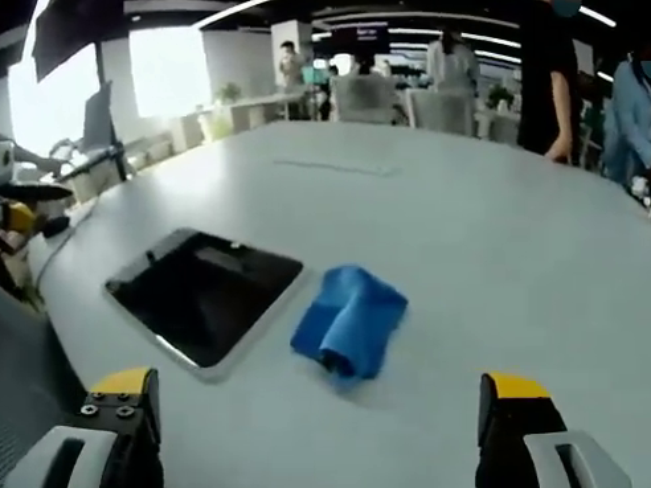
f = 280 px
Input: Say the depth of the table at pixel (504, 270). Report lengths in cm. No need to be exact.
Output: Somewhere near 28 cm.
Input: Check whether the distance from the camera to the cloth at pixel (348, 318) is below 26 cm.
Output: yes
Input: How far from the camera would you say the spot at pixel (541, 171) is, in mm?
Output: It's roughly 624 mm from the lens.
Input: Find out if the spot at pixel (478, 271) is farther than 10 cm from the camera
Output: yes
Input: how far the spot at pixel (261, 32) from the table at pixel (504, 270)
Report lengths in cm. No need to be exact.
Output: 718 cm
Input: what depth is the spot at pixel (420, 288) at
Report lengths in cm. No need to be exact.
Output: Maybe 27 cm.
